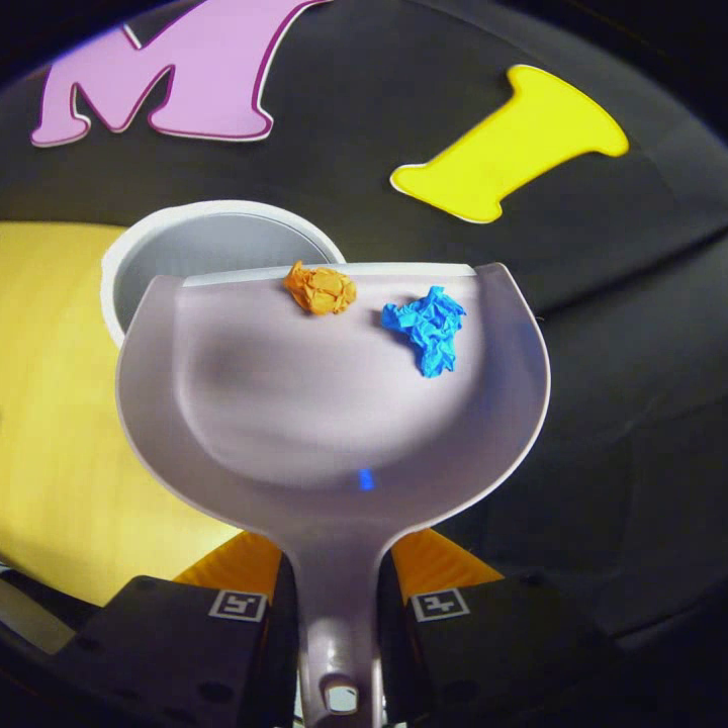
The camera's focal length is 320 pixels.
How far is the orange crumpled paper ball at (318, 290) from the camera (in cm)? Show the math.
Physical size ≈ 4.4 cm
Opposite edges: (282, 283), (355, 299)
Size in the image = √((355 − 282)² + (299 − 283)²) = 75 px
Distance = focal length × physical size ÷ size in the image = 320 × 4.4 ÷ 75 = 18.8 cm
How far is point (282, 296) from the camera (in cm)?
18.6
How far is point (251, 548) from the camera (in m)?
0.103
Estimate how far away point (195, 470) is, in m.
0.140
